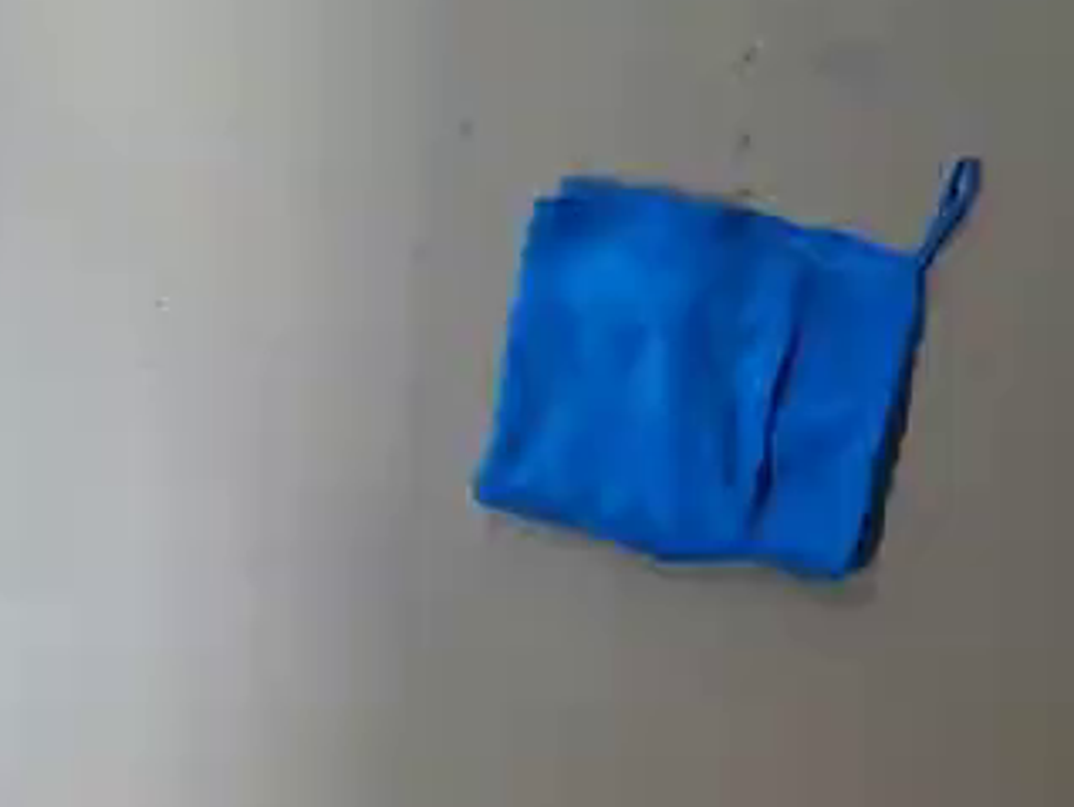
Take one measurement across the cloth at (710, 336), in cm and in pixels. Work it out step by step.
Physical span ≈ 17.0 cm
Opposite edges: (517, 295), (907, 378)
Apparent span = √((907 − 517)² + (378 − 295)²) = 399 px
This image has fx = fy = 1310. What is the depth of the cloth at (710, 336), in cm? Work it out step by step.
Distance from the camera = focal length × physical span ÷ apparent span = 1310 × 17.0 ÷ 399 = 55.8 cm
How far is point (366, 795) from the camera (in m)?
0.609
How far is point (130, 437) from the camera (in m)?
0.586
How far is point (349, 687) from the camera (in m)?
0.601
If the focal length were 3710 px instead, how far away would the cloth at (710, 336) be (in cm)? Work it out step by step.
Distance from the camera = focal length × physical span ÷ apparent span = 3710 × 17.0 ÷ 399 = 158.1 cm
